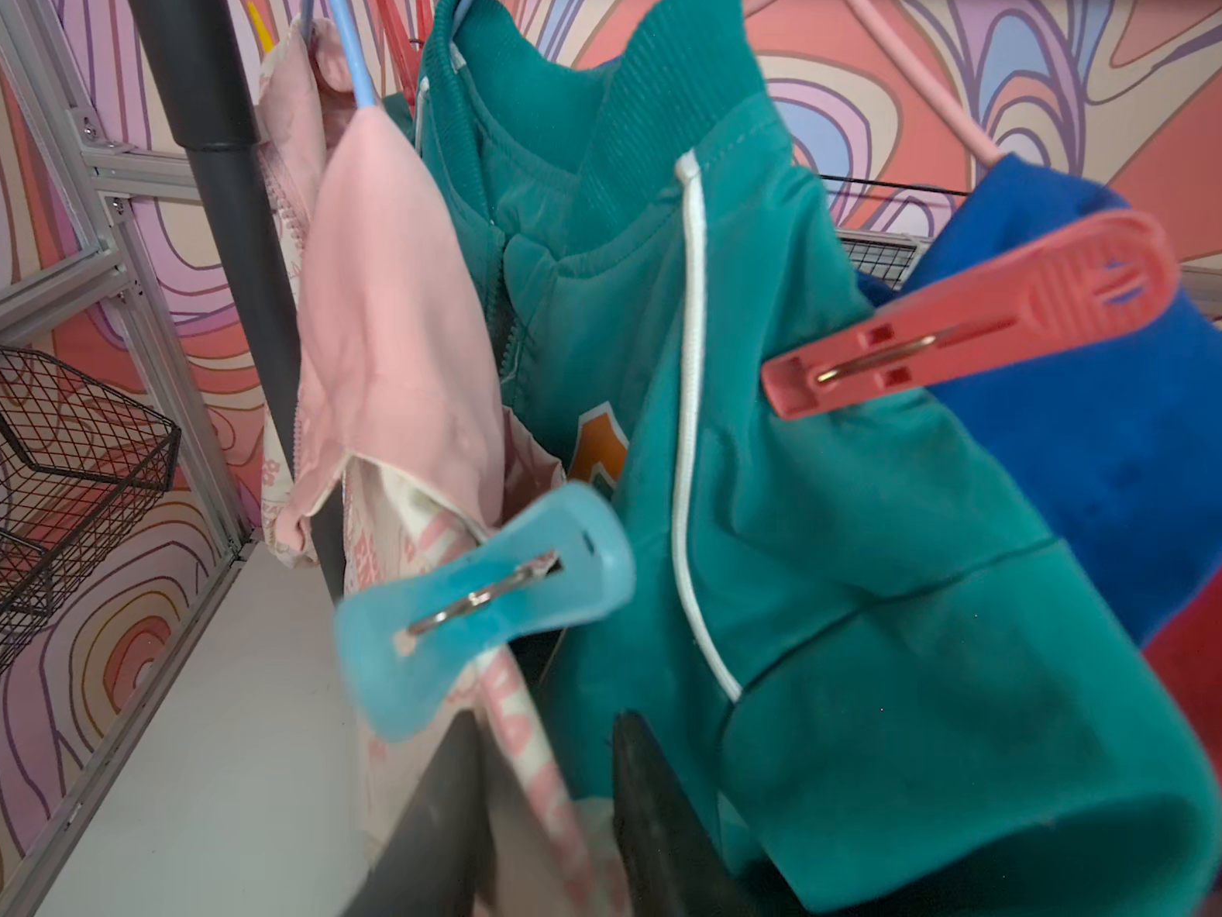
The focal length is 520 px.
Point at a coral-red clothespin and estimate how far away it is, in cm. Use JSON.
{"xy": [1072, 291], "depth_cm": 7.8}
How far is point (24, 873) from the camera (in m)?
0.47
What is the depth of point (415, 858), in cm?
6.2
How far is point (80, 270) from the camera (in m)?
0.47
